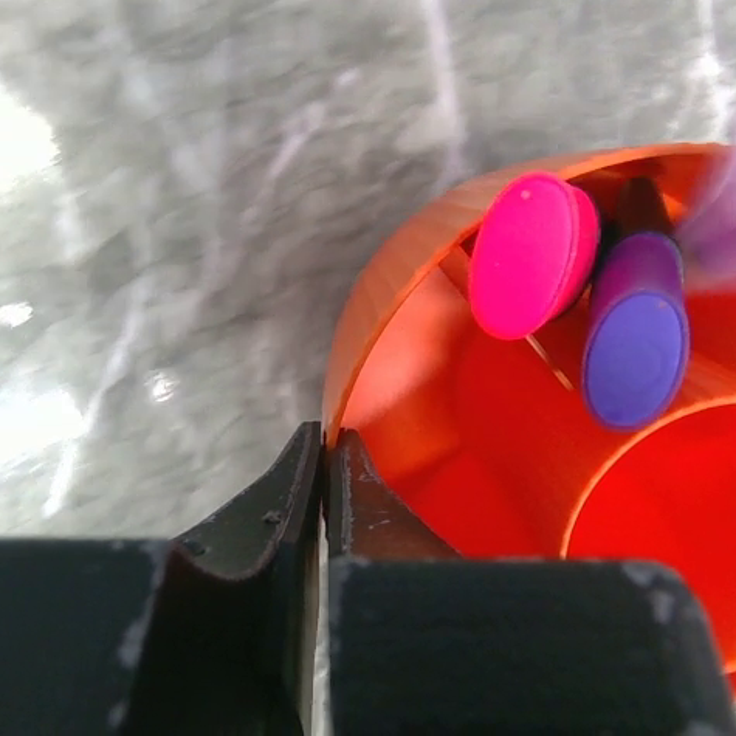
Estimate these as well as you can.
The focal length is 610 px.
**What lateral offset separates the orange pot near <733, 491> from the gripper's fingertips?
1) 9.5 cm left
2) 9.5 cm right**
2

